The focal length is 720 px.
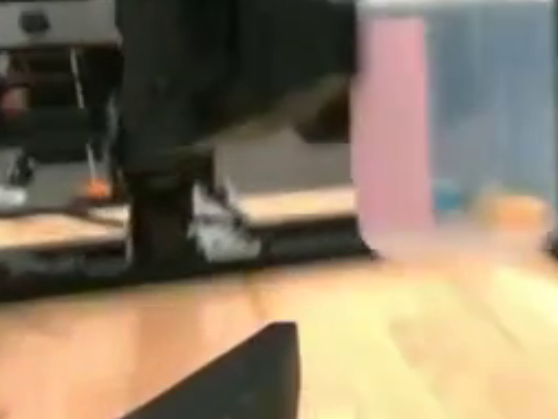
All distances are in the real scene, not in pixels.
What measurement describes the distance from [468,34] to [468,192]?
2.2 centimetres

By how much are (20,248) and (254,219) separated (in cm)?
21.0

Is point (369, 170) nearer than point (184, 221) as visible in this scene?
Yes

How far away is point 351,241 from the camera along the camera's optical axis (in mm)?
681

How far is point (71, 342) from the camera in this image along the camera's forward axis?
0.565m

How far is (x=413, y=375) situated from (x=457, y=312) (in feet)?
0.334

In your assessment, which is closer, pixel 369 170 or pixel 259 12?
pixel 369 170

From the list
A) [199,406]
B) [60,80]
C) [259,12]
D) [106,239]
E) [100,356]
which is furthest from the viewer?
[106,239]

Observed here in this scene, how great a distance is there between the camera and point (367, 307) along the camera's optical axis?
1.964 feet

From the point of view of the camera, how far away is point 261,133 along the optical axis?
147 mm

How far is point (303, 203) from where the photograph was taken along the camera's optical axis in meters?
0.780

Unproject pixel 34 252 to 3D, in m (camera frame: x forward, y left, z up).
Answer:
(0.661, 0.209, -0.038)

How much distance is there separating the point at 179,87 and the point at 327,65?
55 mm

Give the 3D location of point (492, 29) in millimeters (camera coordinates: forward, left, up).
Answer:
(98, -30, 25)

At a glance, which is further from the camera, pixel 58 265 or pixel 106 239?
pixel 106 239

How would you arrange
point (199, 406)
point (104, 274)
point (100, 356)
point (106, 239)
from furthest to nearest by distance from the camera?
point (106, 239)
point (104, 274)
point (100, 356)
point (199, 406)

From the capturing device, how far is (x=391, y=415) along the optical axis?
0.465 m

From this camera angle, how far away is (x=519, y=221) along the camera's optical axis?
0.101m

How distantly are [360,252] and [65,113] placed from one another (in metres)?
0.520

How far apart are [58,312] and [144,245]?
8.6 cm

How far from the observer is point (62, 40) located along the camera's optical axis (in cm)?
17.2

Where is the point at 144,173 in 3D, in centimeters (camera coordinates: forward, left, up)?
(62.3, 10.9, 3.0)

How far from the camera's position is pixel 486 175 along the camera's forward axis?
0.100m
